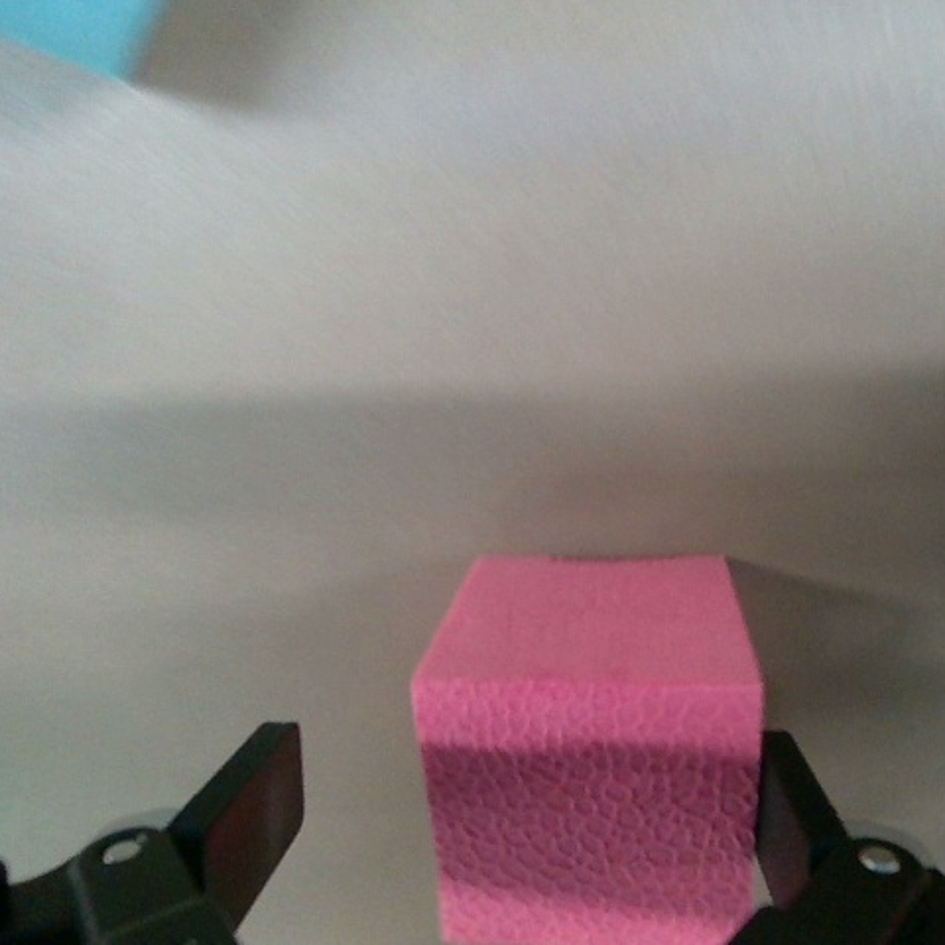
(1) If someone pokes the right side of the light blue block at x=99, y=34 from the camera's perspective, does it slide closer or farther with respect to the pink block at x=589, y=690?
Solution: farther
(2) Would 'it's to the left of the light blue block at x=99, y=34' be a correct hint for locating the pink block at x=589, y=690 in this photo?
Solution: no
